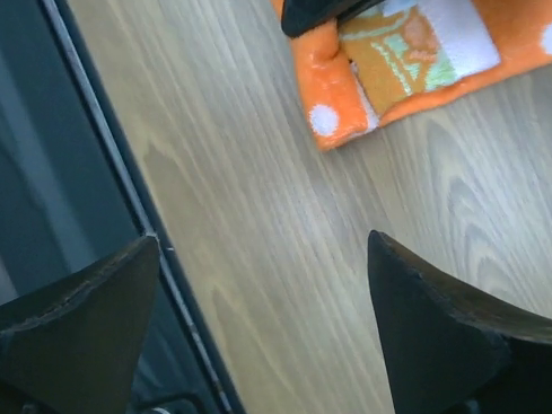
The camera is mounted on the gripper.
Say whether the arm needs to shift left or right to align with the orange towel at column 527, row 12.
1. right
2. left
1.
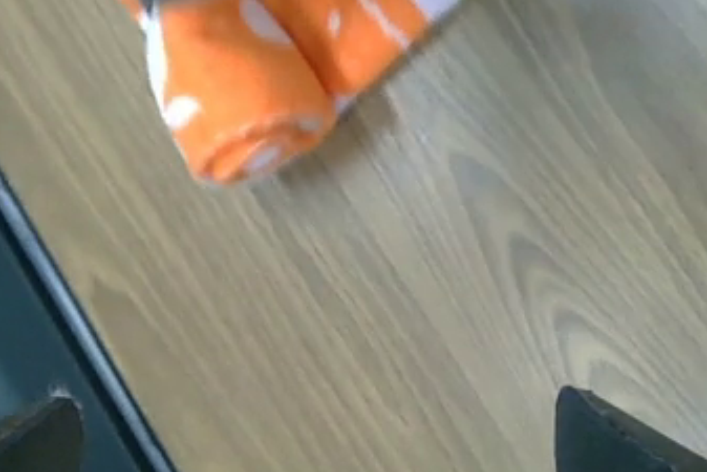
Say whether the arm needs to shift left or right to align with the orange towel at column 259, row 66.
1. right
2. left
2.
